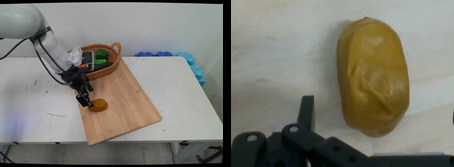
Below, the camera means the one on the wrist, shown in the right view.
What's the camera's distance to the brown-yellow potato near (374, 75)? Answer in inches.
I'd estimate 8.0 inches.
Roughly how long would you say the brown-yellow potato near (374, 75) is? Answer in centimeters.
Looks like 8.4 centimeters.
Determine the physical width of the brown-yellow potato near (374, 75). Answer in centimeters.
The brown-yellow potato near (374, 75): about 4.6 centimeters.
